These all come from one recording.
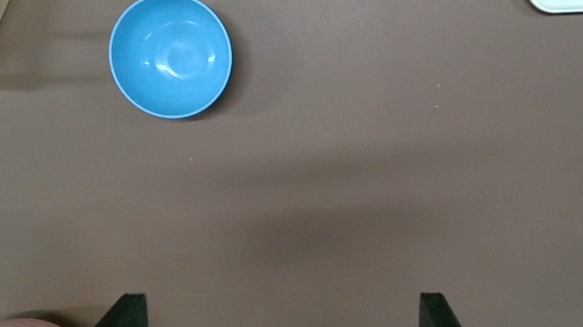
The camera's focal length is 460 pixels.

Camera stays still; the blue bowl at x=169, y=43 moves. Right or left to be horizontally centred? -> right
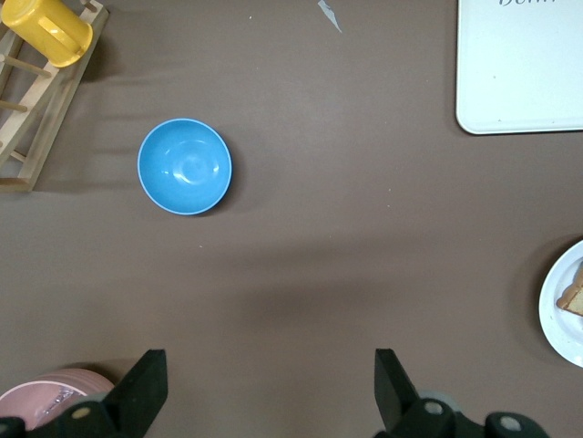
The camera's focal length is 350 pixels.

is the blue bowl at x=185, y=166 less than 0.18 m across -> yes
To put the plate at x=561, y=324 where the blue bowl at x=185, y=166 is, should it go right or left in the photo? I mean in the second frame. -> left
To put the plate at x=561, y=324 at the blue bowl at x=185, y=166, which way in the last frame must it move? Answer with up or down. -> up
